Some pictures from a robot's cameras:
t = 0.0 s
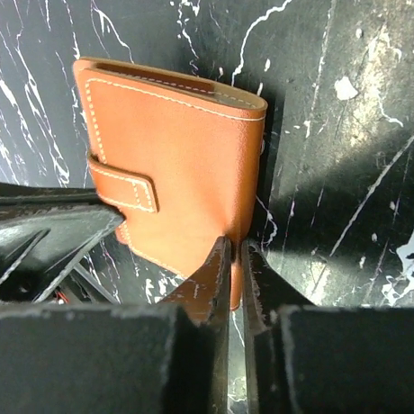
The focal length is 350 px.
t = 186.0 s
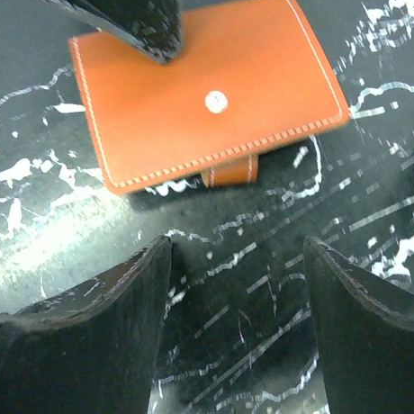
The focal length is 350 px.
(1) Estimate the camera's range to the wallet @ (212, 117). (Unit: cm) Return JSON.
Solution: {"answer_cm": 14.4}
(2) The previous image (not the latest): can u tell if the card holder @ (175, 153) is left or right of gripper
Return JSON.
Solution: {"answer": "left"}
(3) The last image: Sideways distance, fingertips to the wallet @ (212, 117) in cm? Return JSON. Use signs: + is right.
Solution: {"right_cm": -1.0}
